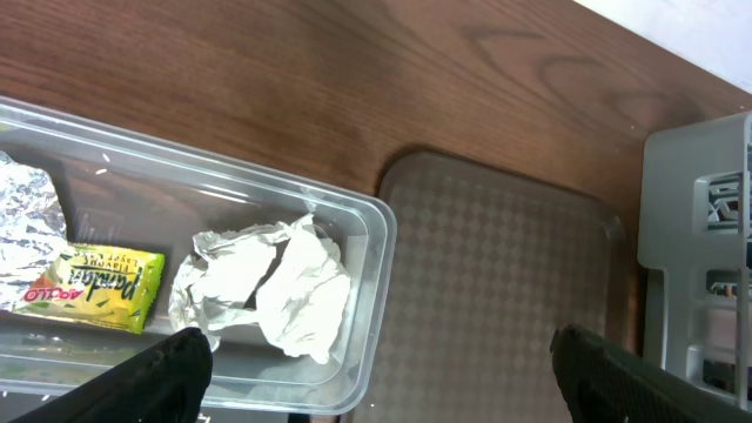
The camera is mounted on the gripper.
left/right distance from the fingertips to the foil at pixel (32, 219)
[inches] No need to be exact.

Left: 9 inches

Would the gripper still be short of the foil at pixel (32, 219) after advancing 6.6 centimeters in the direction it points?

Yep

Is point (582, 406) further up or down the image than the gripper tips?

Down

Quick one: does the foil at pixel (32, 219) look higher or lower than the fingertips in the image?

Higher

